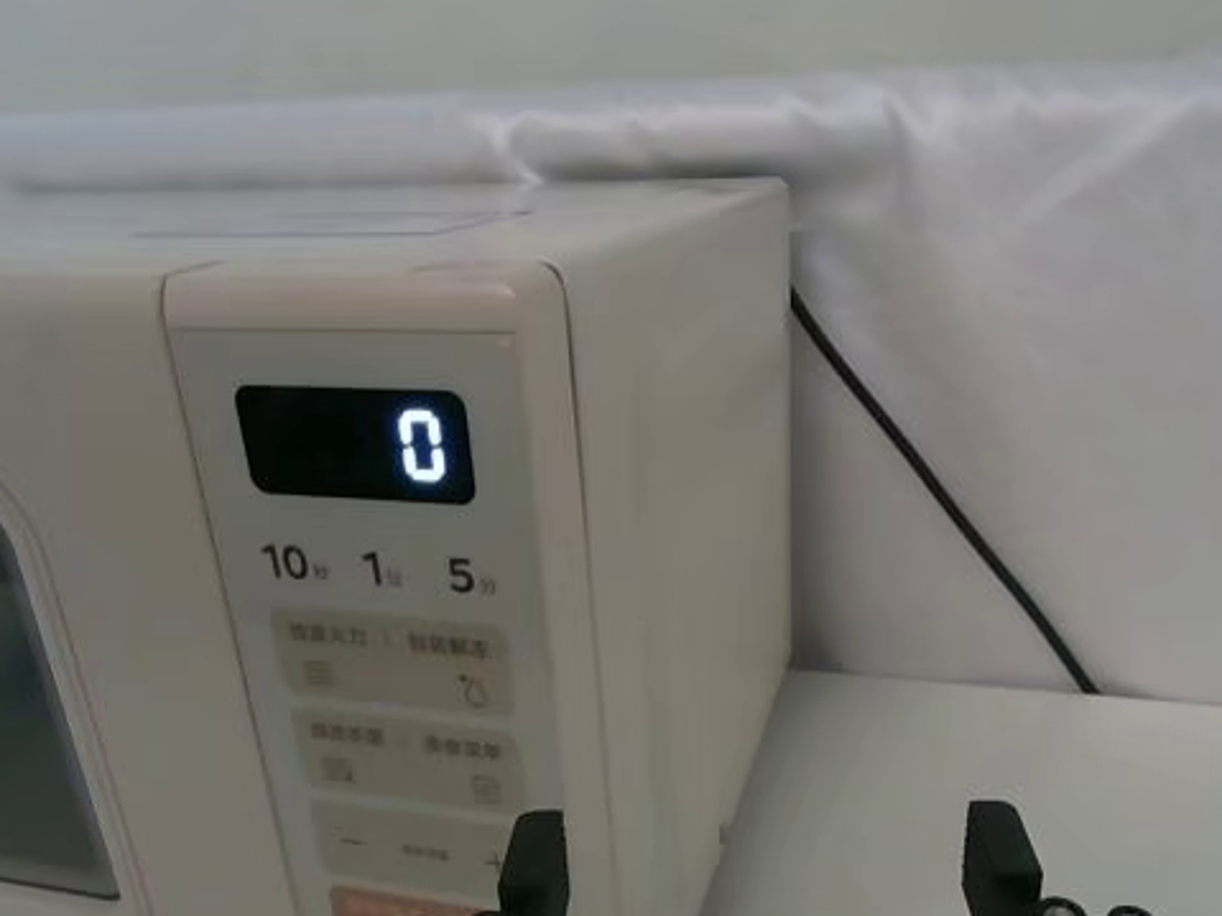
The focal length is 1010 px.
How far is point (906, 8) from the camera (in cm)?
51.5
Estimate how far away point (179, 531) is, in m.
0.224
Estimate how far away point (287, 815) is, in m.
0.249
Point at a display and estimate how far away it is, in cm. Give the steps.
Pixel: (315, 440)
Opposite edges: (353, 496), (356, 391)
Span in pixels = √((356 - 353)² + (496 - 391)²) = 105 px
Actual span ≈ 2.2 cm
Distance from the camera = focal length · actual span / span in pixels = 1010 · 2.2 / 105 = 21.2 cm
